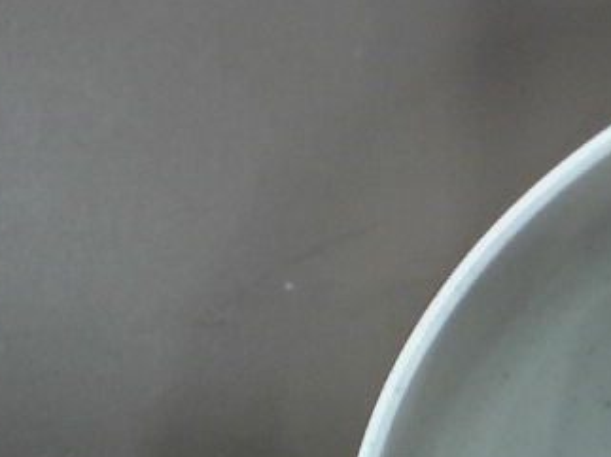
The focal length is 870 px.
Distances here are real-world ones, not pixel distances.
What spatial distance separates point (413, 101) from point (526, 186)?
0.03m

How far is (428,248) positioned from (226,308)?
37 millimetres

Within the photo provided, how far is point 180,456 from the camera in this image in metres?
0.16

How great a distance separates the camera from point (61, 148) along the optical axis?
0.489ft

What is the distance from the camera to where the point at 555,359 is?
165mm

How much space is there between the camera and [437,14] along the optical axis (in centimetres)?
15.1

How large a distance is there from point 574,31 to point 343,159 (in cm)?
4.5

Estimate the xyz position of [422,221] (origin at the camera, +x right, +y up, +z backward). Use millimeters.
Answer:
(21, 1, -155)

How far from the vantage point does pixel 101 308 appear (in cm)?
15.3

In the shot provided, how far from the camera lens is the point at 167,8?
0.485 feet

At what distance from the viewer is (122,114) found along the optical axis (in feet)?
0.49

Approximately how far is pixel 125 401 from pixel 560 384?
0.08 metres

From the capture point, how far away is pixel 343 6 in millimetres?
150

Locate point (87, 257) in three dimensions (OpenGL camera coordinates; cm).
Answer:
(-3.8, -0.5, -15.2)

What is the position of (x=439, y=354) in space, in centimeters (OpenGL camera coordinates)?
(2.5, -2.3, -16.0)

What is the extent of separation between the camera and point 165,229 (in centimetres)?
15.2
